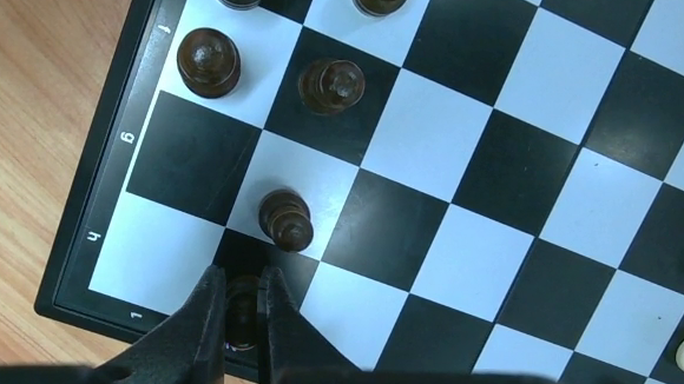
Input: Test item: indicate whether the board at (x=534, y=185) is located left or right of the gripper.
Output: Right.
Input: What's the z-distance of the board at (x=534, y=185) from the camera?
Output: 160 millimeters.
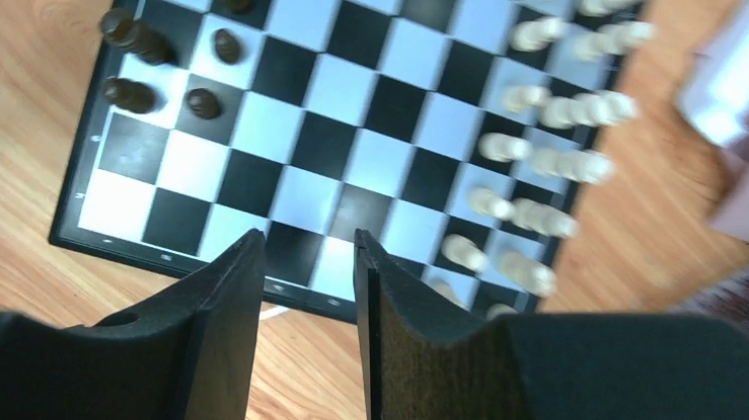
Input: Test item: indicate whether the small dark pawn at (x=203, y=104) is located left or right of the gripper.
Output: Left.
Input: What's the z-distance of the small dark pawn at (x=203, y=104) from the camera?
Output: 217 millimeters.
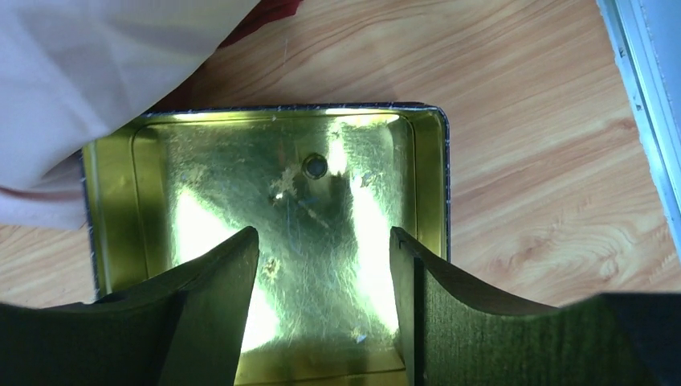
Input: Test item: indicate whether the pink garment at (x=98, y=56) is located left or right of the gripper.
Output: Left.
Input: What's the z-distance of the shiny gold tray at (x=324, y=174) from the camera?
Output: 214 millimeters.
